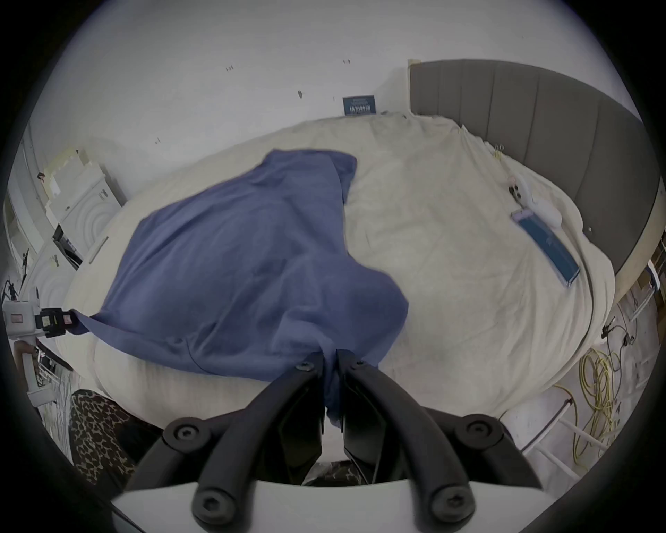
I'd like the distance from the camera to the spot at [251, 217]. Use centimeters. About 28.9 centimeters
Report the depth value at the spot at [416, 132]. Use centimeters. About 47.6 centimeters
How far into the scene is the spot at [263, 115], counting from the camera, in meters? About 0.841 meters
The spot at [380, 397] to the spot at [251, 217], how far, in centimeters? About 30.0 centimeters
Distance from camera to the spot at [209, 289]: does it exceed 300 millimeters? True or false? False
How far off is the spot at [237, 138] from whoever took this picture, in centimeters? About 90.9 centimeters
